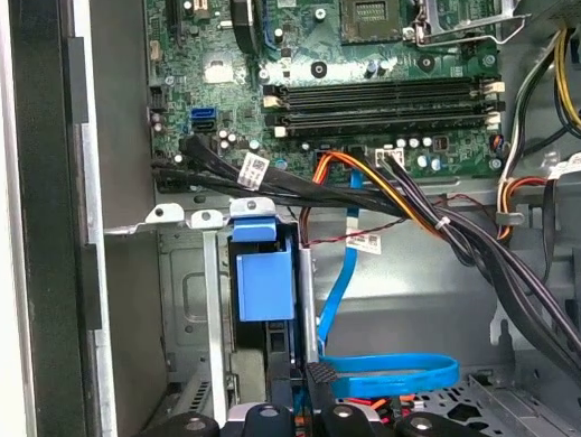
Prompt: What's the depth of point [568, 243] in this frame (mm)?
Response: 250 mm.

Prompt: checking depth order, the green board seen at [346, 64] or the blue carrier seen at [262, 287] nearer the camera?
Response: The blue carrier.

Prompt: Which of point [227, 325] and point [148, 329] is at the front, depth-wise?
Response: Point [227, 325].

Prompt: How far are the blue carrier seen at [262, 287] and the green board seen at [346, 64] from each other (mm)?
Response: 200 mm.

Prompt: Work out how far point [455, 189] is from point [148, 329]. In mm, please.
Response: 230 mm.

